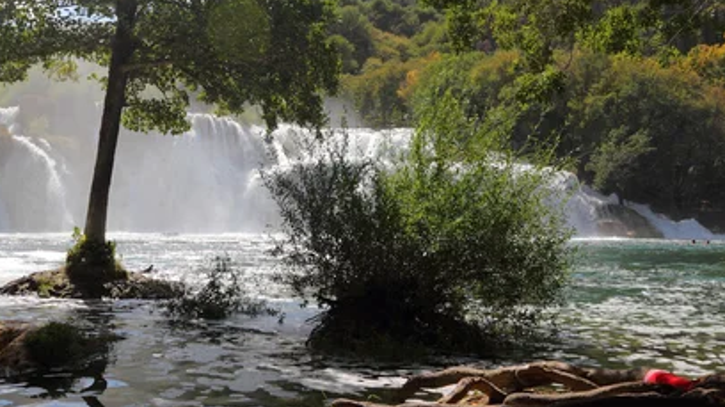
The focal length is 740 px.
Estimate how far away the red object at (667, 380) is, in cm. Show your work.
Opposite edges: (643, 375), (693, 383)
True size ≈ 18.6 cm
Apparent size = √((693 − 643)² + (383 − 375)²) = 51 px
Distance from the camera = focal length × true size / apparent size = 740 × 18.6 / 51 = 269.9 cm
